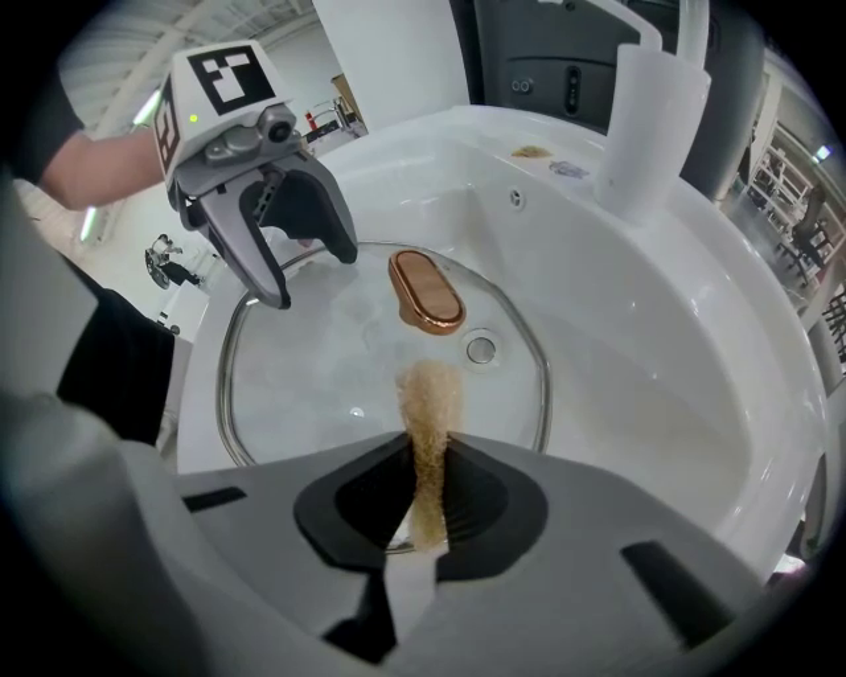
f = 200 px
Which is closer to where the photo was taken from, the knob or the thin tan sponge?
The thin tan sponge.

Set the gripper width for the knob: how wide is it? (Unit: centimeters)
3.9 centimeters.

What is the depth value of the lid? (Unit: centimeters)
28.2 centimeters.

